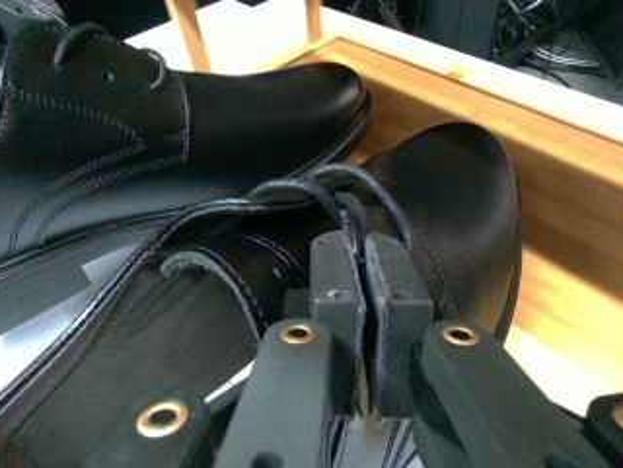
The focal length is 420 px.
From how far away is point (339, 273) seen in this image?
8.1 cm

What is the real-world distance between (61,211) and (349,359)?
0.146 m

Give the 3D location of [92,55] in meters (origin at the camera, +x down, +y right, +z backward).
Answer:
(-0.072, -0.088, -0.170)

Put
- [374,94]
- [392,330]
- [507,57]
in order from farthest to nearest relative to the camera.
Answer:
1. [507,57]
2. [374,94]
3. [392,330]

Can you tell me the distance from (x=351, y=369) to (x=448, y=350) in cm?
2.0

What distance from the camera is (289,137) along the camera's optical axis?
218 mm

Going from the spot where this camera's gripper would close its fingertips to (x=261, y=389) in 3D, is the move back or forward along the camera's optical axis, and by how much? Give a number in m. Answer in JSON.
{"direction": "back", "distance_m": 0.059}

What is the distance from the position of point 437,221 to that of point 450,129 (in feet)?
0.275

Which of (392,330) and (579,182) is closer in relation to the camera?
(392,330)

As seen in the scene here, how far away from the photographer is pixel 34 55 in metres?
0.154

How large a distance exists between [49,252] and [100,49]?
0.086 metres

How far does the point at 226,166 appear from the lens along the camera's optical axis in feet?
0.658

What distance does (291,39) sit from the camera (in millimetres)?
457

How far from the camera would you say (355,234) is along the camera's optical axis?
3.81 inches

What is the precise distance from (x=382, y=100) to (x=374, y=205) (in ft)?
0.877

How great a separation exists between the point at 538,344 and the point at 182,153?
199 millimetres

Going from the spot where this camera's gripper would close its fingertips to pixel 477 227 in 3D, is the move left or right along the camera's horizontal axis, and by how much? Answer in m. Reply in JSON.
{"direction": "right", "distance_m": 0.060}

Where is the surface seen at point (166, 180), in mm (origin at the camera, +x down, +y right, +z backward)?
(-24, -64, -188)

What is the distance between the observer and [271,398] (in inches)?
2.04

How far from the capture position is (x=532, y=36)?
1.604m

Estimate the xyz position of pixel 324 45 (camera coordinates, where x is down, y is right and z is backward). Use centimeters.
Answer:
(-19.6, 1.3, -44.1)

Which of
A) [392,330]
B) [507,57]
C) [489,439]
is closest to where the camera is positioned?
[489,439]

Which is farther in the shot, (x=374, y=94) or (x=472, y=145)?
(x=374, y=94)

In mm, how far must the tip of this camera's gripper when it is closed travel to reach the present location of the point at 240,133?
113

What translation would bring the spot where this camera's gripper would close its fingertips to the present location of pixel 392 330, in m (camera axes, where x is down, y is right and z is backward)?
(0.010, 0.005, 0.040)

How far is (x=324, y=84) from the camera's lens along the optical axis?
0.806 ft
